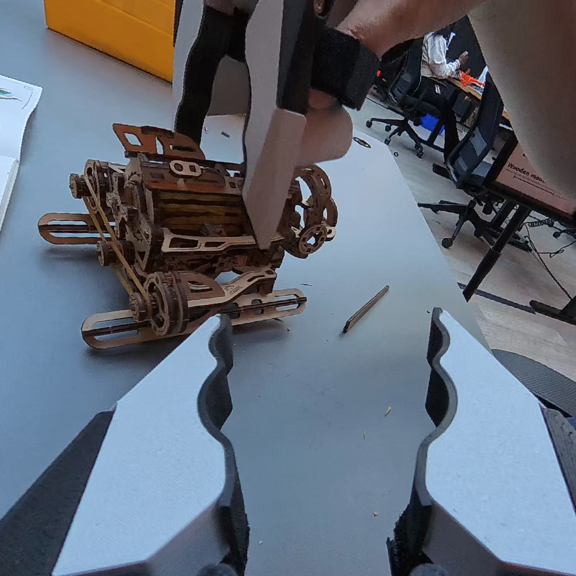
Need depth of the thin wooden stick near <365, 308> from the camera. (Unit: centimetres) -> 31.9 centimetres
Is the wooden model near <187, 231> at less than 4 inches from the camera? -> No
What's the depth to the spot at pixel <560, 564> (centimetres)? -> 5.1 centimetres
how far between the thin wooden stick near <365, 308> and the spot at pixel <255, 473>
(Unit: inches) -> 6.8 inches
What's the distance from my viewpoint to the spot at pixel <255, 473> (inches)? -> 7.1 inches
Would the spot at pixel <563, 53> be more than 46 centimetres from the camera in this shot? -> No
